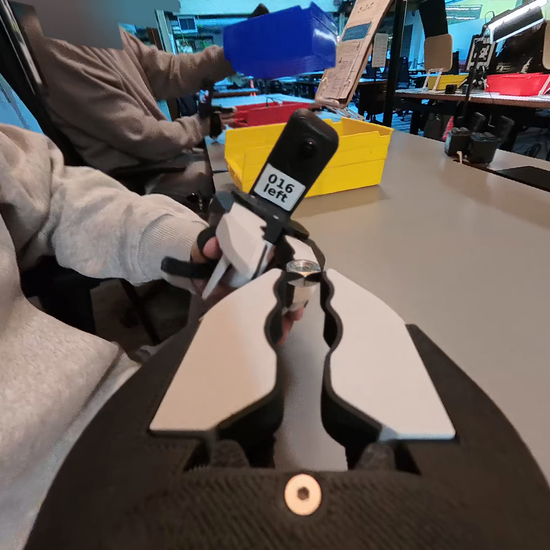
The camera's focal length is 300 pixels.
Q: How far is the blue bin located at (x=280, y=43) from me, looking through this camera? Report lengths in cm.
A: 72.3
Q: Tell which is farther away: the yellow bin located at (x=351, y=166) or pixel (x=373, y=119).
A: pixel (x=373, y=119)
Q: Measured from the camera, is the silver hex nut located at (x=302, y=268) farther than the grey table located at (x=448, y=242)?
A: No.
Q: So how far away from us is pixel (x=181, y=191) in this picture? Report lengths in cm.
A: 110.9
